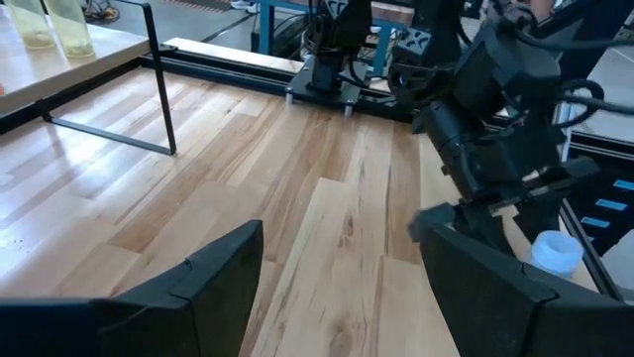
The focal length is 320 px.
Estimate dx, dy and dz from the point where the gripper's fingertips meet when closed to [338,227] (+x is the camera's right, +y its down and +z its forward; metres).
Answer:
(0.011, 0.032, 0.251)

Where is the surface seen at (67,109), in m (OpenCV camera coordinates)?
(-0.382, -0.109, 0.481)

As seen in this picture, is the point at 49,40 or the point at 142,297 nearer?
the point at 142,297

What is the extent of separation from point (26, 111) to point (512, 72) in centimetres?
59.6

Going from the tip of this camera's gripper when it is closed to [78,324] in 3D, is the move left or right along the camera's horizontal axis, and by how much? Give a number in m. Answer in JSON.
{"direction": "left", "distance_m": 0.036}

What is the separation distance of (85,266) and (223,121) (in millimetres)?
287

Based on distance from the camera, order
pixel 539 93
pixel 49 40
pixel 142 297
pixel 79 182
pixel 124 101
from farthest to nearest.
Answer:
pixel 124 101 → pixel 79 182 → pixel 49 40 → pixel 539 93 → pixel 142 297

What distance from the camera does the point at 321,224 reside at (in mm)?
360

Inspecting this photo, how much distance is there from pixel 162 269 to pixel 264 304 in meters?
0.101

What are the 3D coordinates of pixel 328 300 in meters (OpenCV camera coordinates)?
(0.008, 0.108, 0.289)

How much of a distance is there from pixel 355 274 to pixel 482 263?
0.817ft

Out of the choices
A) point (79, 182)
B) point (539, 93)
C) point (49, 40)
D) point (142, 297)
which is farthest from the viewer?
point (79, 182)

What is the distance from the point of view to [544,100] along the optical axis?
10.27 inches

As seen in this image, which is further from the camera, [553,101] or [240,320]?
[553,101]

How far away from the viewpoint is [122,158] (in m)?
0.409

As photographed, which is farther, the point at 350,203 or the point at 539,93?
the point at 350,203

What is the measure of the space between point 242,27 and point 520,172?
3.749 meters

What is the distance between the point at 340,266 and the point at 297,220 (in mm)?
74

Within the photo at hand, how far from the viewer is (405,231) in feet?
1.203

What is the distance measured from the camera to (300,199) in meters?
0.388

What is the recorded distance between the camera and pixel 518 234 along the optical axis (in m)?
0.385

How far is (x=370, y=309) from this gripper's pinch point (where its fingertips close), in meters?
0.205

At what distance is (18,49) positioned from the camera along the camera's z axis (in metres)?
0.275

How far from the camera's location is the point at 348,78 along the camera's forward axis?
22.44 inches

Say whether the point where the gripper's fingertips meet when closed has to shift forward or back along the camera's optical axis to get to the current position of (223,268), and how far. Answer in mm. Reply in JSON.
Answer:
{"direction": "back", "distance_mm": 39}

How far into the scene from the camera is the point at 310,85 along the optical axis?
1.908 feet

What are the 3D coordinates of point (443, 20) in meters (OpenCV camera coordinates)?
(0.132, -0.172, 0.339)
